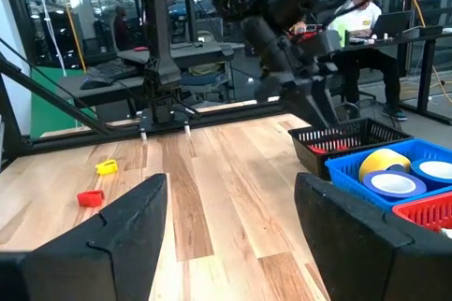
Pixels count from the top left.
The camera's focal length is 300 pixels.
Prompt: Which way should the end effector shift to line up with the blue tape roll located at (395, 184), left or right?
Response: right

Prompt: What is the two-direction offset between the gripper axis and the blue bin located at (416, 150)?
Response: right by 28.1 centimeters and down by 11.1 centimeters

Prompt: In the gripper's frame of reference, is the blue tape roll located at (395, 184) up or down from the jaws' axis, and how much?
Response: down by 11.6 centimeters

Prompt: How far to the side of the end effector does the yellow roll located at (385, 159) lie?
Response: right by 21.4 centimeters

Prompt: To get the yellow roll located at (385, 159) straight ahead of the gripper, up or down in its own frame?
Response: down

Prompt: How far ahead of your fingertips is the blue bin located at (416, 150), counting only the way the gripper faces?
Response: 28.8 centimeters

